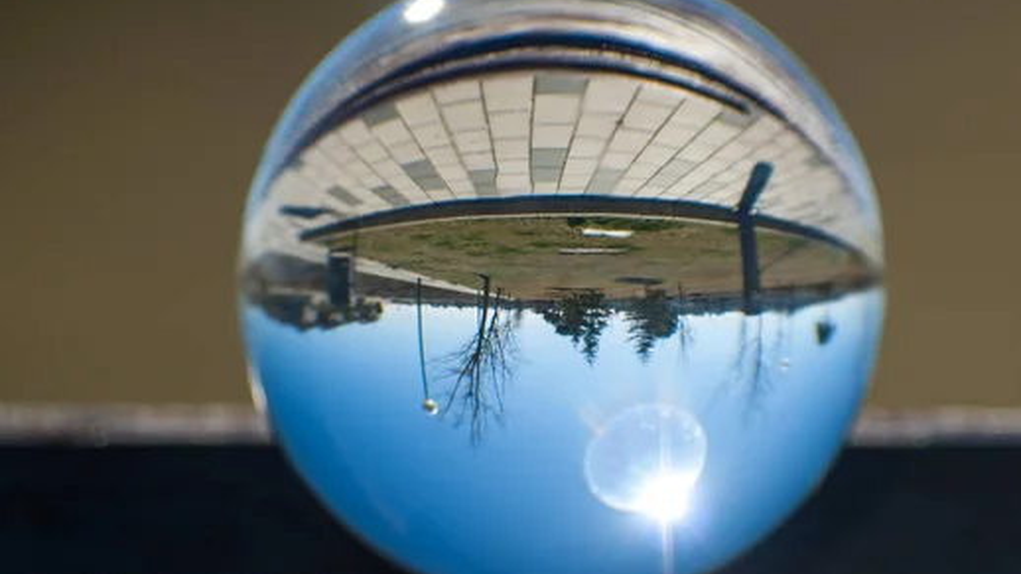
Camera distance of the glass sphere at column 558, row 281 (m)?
0.237 m.
